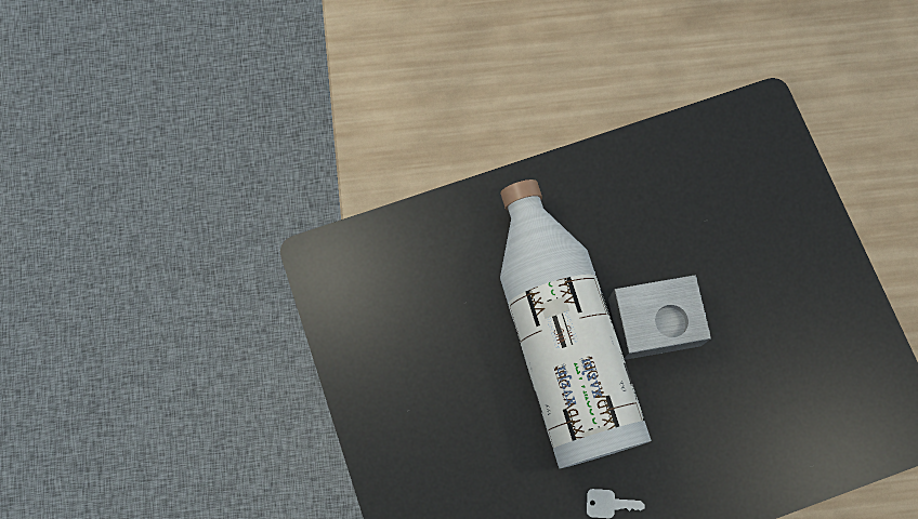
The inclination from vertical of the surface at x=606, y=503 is 90 degrees.
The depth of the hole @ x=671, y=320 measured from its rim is 10 mm.
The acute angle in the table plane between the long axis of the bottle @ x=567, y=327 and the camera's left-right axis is 74 degrees.
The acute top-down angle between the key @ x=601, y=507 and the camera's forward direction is 86 degrees.
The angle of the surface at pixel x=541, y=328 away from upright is 55 degrees.
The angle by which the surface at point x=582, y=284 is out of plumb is 58 degrees.
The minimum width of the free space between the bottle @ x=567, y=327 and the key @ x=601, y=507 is 20 mm.
